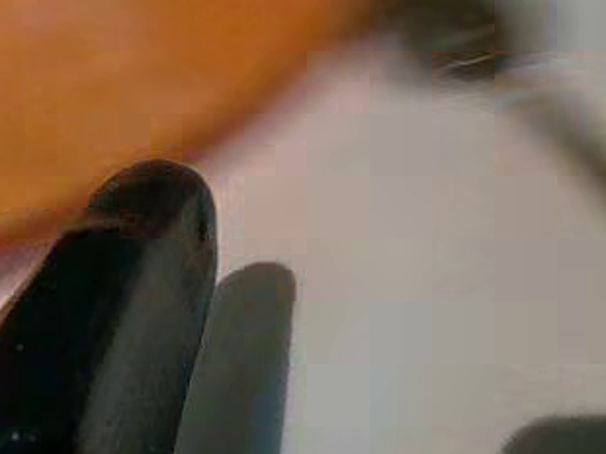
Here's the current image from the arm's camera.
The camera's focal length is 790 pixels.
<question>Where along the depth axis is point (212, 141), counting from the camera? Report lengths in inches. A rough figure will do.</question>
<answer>6 in</answer>
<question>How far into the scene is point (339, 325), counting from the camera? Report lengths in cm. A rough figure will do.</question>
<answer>12 cm</answer>
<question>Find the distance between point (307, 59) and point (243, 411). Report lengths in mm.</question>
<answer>95 mm</answer>
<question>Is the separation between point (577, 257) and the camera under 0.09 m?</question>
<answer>No</answer>
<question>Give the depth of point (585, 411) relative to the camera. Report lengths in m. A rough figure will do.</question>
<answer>0.10 m</answer>
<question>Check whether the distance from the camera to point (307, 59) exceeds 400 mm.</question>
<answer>No</answer>
